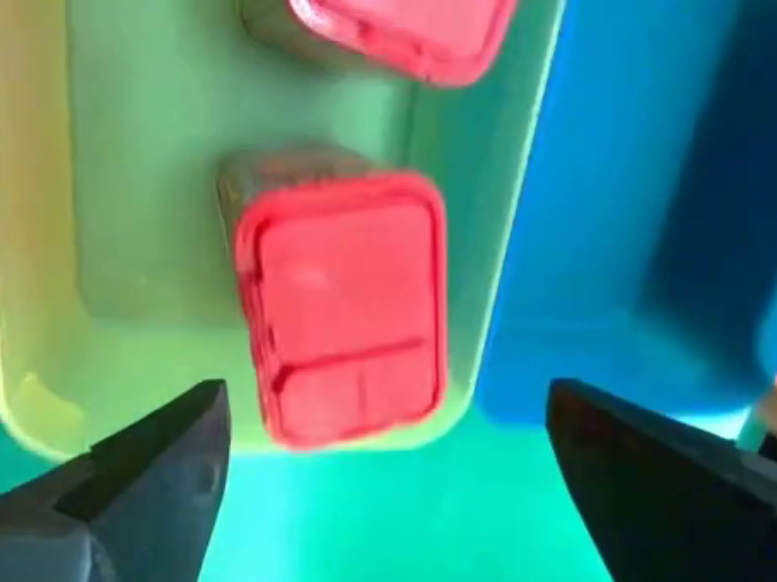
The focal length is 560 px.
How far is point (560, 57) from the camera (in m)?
0.194
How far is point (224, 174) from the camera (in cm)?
17.4
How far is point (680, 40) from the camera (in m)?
0.209
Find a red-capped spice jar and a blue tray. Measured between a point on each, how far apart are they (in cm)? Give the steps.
Red-capped spice jar: pixel (332, 219), depth ≈ 11.0 cm
Blue tray: pixel (711, 130), depth ≈ 21.9 cm
Offset in the image plane ≈ 15.8 cm
Depth offset = 21.9 - 11.0 = 10.9 cm
Total distance = √(offset in the image plane² + depth offset²) = √(15.8² + 10.9²) = 19.2 cm
